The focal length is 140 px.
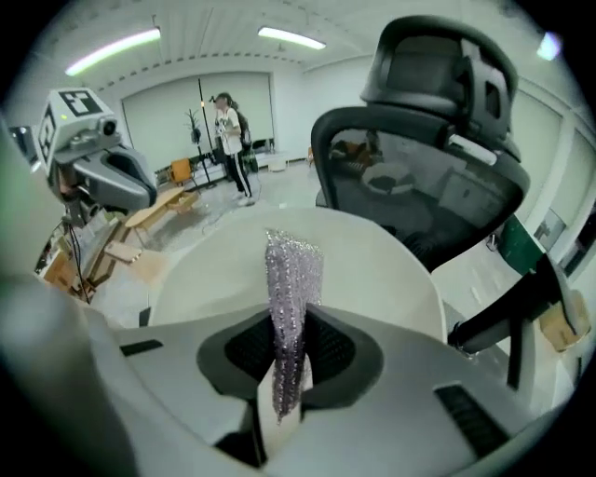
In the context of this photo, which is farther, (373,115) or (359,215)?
(359,215)

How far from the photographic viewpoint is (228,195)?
246.7 cm

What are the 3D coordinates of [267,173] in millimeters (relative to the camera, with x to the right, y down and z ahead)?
(-695, -1500, 3225)

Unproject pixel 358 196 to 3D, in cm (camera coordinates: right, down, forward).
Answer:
(14.0, -8.8, 29.3)

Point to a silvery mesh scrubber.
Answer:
(291, 279)

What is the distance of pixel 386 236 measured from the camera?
0.178 m

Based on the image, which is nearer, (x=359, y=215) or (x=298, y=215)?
(x=298, y=215)

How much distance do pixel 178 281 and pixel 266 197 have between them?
7.460ft

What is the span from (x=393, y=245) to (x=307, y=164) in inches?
158.93

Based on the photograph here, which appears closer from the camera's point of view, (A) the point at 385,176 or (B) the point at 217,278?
(B) the point at 217,278

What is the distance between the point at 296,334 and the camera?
0.246ft

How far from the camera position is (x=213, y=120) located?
2.449 m

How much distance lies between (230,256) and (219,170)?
368.2cm

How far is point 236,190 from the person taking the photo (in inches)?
102.39

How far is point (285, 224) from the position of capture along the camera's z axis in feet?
0.773

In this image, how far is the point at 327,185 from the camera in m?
0.301

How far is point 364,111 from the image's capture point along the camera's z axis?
159 millimetres

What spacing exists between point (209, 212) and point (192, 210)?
49.2 centimetres
